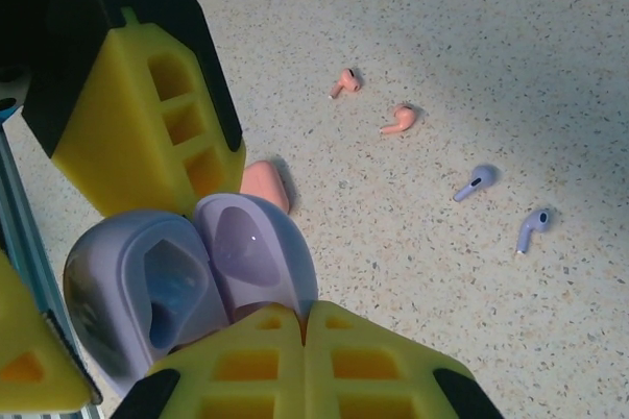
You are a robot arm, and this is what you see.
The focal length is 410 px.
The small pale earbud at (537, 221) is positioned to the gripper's right.
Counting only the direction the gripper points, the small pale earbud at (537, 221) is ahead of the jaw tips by 15 centimeters.
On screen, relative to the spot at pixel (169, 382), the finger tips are higher.
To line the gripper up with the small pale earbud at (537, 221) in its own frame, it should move 15 centimeters to the right and 7 centimeters down.
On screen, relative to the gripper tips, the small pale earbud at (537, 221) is higher.
